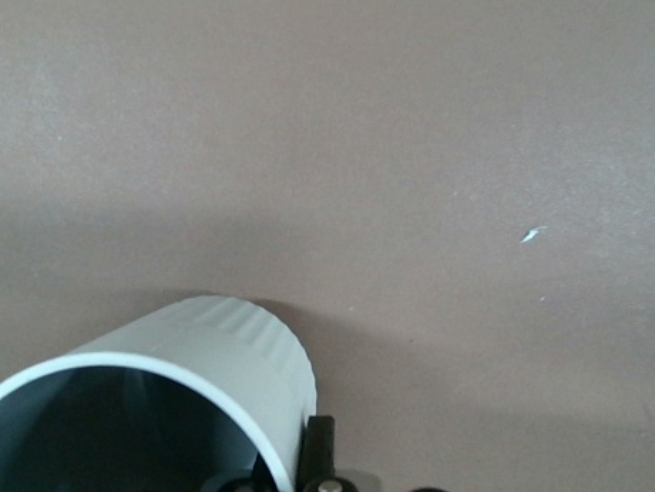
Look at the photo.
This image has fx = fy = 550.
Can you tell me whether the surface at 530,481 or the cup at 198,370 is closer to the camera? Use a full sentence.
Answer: In the depth comparison of the surface at 530,481 and the cup at 198,370, the closer one is the cup at 198,370.
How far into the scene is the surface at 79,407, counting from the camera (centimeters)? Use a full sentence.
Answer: Along the camera's viewing axis, the surface at 79,407 is 17.6 centimeters out.
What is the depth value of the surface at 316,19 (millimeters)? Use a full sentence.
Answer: From the viewpoint of this photo, the surface at 316,19 is 213 millimeters away.
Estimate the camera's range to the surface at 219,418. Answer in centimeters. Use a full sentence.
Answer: In camera coordinates, the surface at 219,418 has a depth of 21.0 centimeters.
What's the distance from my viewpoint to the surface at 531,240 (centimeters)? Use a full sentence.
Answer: In this image, the depth of the surface at 531,240 is roughly 21.7 centimeters.
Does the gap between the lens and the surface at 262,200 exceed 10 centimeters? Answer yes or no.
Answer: Yes
